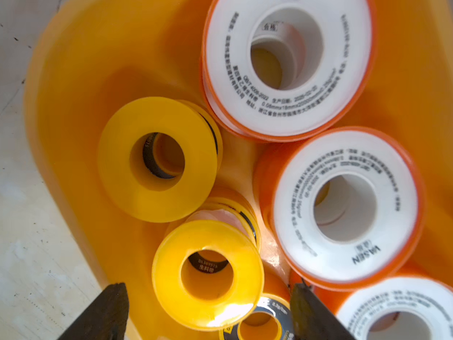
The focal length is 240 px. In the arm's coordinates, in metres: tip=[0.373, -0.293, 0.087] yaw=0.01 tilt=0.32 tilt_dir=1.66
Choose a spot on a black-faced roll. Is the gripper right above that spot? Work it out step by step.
Black-faced roll: pixel (259, 329)
Spot straight below the gripper: (203, 247)
Gap right in the image ≈ 0.037 m
Gap up in the image ≈ -0.067 m
Image right, in the arm's axes = (cos(yaw), sin(yaw)) = (cos(0.01), sin(0.01)) = (1.000, 0.010)
Image up, in the arm's axes = (-sin(yaw), cos(yaw)) = (-0.010, 1.000)
Move = gap right × image right + gap up × image up = 0.037 × (1.000, 0.010) + (-0.067) × (-0.010, 1.000) = (0.038, -0.067) m
Target = tip + move = (0.373, -0.293) + (0.038, -0.067) = (0.411, -0.360) m
Length of the move = √(0.038² + (-0.067)²) = 0.077 m
Lined up (within 0.02 m)? 0.077 ≥ 0.02, so no
